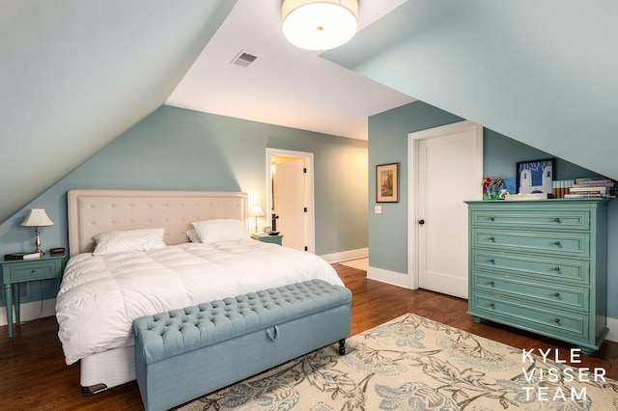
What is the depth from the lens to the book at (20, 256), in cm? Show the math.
Edge pixels: (3, 257), (42, 255)
Actual size across the line of sight ≈ 38.0 cm
Size in the image = √((42 − 3)² + (257 − 255)²) = 39 px
Focal length ≈ 290 px
Depth = focal length × actual size / size in the image = 290 × 38.0 / 39 = 282.6 cm
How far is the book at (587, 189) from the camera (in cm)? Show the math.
Edge pixels: (569, 189), (609, 189)
Actual size across the line of sight ≈ 31.8 cm
Size in the image = 609 − 569 = 40 px
Depth = focal length × actual size / size in the image = 290 × 31.8 / 40 = 230.6 cm
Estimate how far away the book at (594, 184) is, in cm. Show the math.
Edge pixels: (575, 183), (613, 183)
Actual size across the line of sight ≈ 30.9 cm
Size in the image = 613 − 575 = 38 px
Depth = focal length × actual size / size in the image = 290 × 30.9 / 38 = 235.8 cm
